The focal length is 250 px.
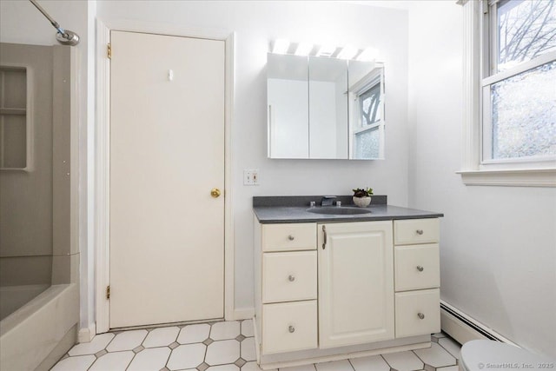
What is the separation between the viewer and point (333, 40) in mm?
1920

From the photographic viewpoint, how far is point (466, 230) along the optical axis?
1.52m

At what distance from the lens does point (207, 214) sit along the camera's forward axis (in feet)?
5.77

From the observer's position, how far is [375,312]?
1.37 meters

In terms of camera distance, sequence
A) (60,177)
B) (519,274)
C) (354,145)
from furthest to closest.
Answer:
(354,145)
(60,177)
(519,274)

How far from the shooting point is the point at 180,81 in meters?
1.72

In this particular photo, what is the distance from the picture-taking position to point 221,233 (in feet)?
5.83

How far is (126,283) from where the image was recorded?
1.67 metres

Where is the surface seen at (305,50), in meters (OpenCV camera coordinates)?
(0.20, -1.01, 1.86)

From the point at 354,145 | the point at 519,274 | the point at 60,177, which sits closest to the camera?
the point at 519,274

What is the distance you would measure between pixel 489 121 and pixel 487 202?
467mm

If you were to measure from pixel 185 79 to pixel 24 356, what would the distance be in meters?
1.68

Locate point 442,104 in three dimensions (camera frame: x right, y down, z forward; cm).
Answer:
(113, -55, 170)

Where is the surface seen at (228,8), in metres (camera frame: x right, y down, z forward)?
(-0.36, -1.27, 1.78)

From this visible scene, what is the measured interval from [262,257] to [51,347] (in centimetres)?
117

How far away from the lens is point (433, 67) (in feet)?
5.86

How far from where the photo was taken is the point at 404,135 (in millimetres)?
2035

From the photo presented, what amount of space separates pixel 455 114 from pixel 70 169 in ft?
7.92

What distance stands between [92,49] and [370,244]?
208 centimetres

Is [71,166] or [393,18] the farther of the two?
[393,18]

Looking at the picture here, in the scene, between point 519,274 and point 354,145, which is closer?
point 519,274

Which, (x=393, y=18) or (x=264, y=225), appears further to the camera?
(x=393, y=18)

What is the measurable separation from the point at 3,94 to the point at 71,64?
36 centimetres
